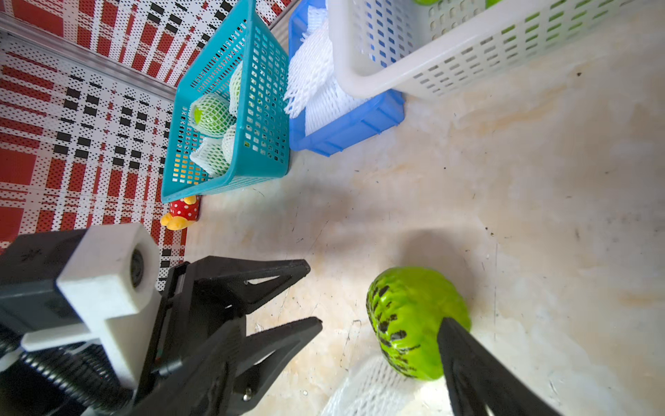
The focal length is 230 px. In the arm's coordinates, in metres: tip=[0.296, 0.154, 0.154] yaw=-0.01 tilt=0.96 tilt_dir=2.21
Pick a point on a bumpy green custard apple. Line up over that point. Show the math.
Bumpy green custard apple: at (412, 296)
Where the gripper would land: (415, 311)
Gap right in the image ~ -0.003 m
Gap up in the image ~ 0.008 m
Image right, in the arm's axes = (cos(yaw), sin(yaw)) = (cos(-0.01), sin(-0.01)) = (1.000, -0.010)
Image up, in the arm's axes = (-sin(yaw), cos(yaw)) = (0.010, 1.000)
Move = gap right * image right + gap up * image up = -0.003 * (1.000, -0.010) + 0.008 * (0.010, 1.000) = (-0.003, 0.008) m
Target = tip + move = (0.296, 0.154) + (-0.003, 0.008) = (0.293, 0.162) m
Distance to move = sqrt((-0.003)**2 + 0.008**2) = 0.009 m
Lined up before the move (within 0.02 m)? 0.009 < 0.02, so yes
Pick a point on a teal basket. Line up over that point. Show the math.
Teal basket: at (264, 103)
Where the gripper would land: (415, 311)
Gap right in the image ~ -0.201 m
Gap up in the image ~ 0.240 m
Image right, in the arm's axes = (cos(yaw), sin(yaw)) = (cos(-0.01), sin(-0.01)) = (1.000, -0.010)
Image up, in the arm's axes = (-sin(yaw), cos(yaw)) = (0.010, 1.000)
Move = gap right * image right + gap up * image up = -0.201 * (1.000, -0.010) + 0.240 * (0.010, 1.000) = (-0.199, 0.242) m
Target = tip + move = (0.296, 0.154) + (-0.199, 0.242) = (0.097, 0.396) m
Distance to move = sqrt((-0.199)**2 + 0.242**2) = 0.313 m
Lined up before the move (within 0.02 m)? 0.313 >= 0.02, so no
